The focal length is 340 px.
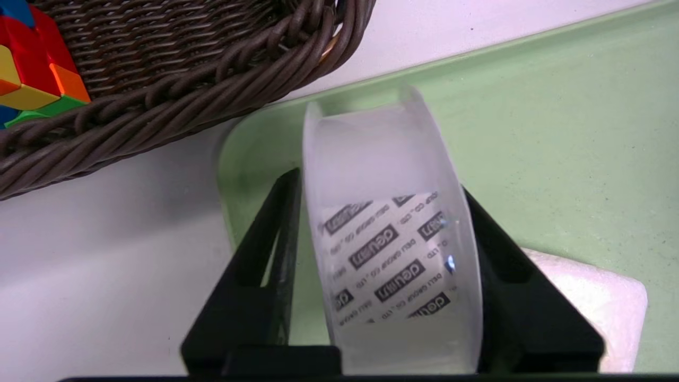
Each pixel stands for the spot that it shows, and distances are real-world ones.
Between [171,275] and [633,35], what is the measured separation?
0.934 feet

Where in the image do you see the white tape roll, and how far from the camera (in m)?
[387,244], 0.093 m

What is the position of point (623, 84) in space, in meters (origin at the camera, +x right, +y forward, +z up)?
(0.152, 0.181, 0.058)

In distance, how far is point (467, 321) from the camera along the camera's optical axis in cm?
9.2

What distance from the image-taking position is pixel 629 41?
7.19 inches

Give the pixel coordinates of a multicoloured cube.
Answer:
(32,63)

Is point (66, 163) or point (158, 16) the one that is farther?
point (158, 16)

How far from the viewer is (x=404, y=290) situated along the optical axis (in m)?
0.093

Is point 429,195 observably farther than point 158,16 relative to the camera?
No

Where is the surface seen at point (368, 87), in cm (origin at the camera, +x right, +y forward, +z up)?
(1.6, 18.9, 5.8)

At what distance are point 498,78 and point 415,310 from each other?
14.9cm

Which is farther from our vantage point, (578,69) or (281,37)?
(578,69)

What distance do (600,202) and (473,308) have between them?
133 millimetres

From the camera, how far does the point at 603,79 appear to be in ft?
0.596

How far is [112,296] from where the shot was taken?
19.2 cm

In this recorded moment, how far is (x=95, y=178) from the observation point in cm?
20.0

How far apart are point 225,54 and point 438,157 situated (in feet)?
0.222

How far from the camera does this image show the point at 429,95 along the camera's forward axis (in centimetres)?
18.9

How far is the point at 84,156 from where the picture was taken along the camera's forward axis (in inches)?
3.76
